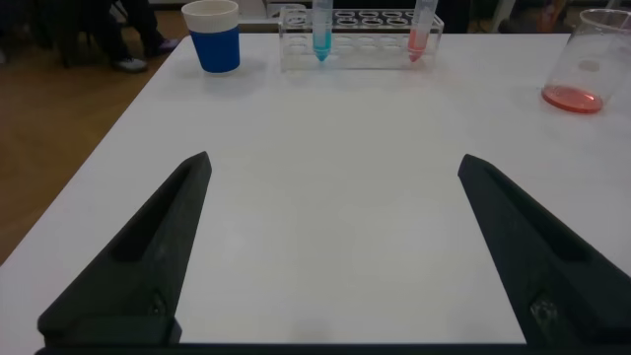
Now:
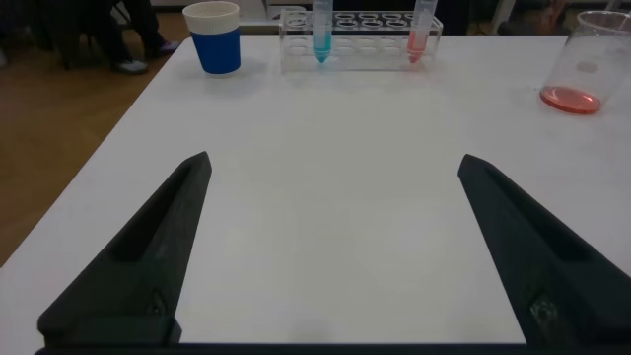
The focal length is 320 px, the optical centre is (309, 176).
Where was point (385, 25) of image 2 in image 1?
[385, 23]
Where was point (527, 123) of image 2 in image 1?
[529, 122]
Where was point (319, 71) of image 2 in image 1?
[320, 70]
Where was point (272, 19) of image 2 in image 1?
[272, 17]
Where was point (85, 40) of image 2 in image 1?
[84, 39]
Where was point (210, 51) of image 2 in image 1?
[209, 50]
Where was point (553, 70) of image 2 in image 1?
[555, 69]
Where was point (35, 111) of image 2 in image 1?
[34, 110]
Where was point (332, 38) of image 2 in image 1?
[332, 37]
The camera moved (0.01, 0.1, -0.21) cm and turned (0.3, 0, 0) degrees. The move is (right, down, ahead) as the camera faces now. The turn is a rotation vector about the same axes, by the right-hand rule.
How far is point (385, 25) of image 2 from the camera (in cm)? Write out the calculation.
Same point in image 1: (385, 23)
Lens distortion: small
Without the rotation = (385, 23) rotated by (-0.3, 0, 0) degrees = (385, 25)
Disparity in x = 385 - 385 = 0 px, too small to triangulate
Estimated depth ≈ 48.4 cm
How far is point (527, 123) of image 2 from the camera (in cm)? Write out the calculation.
Same point in image 1: (529, 122)
Lens distortion: small
Without the rotation = (529, 122) rotated by (-0.3, 0, 0) degrees = (529, 124)
Disparity in x = 529 - 527 = 2 px, too small to triangulate
Estimated depth ≈ 39.6 cm
